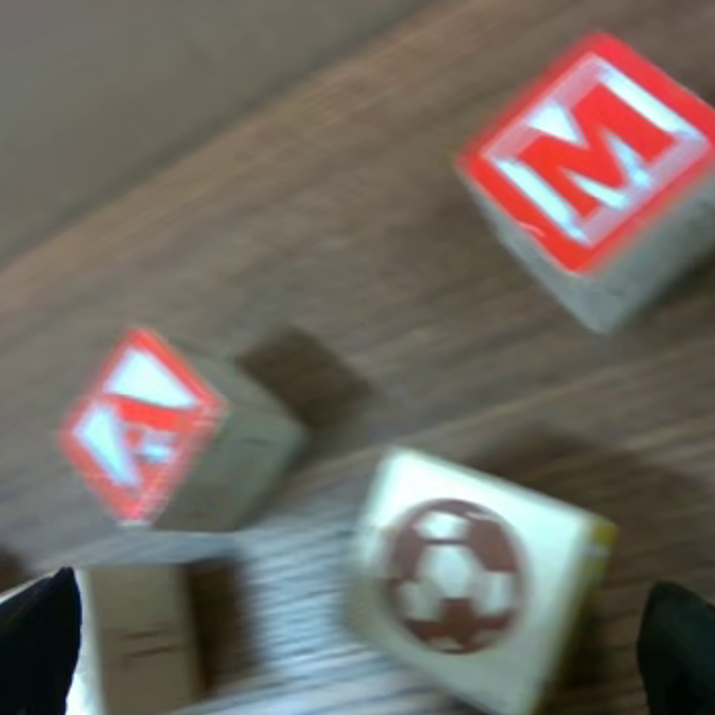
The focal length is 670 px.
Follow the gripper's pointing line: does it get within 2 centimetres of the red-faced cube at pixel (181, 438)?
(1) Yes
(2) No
(2) No
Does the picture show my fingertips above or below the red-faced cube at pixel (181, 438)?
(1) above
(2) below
(2) below
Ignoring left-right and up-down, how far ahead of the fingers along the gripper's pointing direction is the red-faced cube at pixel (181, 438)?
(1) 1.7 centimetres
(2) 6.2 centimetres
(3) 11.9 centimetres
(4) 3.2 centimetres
(4) 3.2 centimetres
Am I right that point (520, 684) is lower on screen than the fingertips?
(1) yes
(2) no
(1) yes
